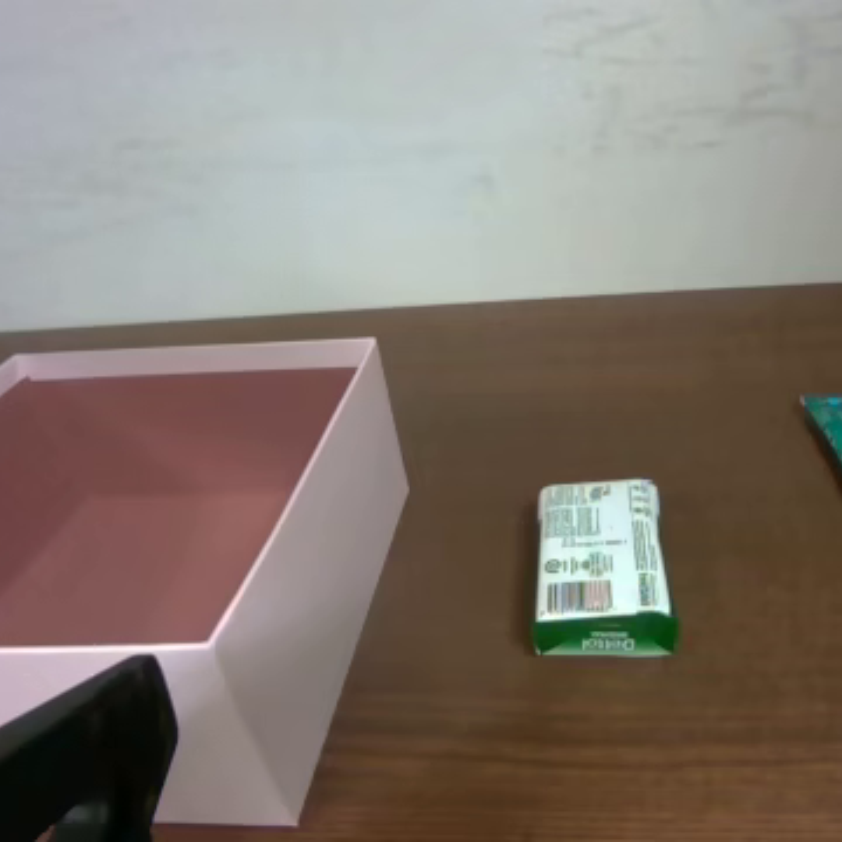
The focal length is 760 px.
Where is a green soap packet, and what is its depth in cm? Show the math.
Position in the image: (602, 616)
Edges: (539, 568), (663, 568)
Span in pixels = 663 - 539 = 124 px
Actual span ≈ 5.1 cm
Depth = focal length × actual span / span in pixels = 760 × 5.1 / 124 = 31.3 cm
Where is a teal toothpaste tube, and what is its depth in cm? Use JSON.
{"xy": [836, 410], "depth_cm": 42.0}
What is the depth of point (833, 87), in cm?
52.5
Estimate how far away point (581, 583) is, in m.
0.305
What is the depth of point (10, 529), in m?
0.380
